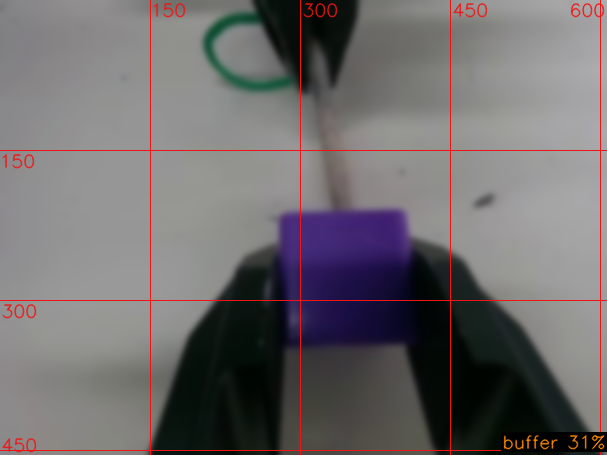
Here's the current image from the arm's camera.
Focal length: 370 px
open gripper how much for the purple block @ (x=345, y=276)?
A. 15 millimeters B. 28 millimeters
B.
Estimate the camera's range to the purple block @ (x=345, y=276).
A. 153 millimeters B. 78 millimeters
B.
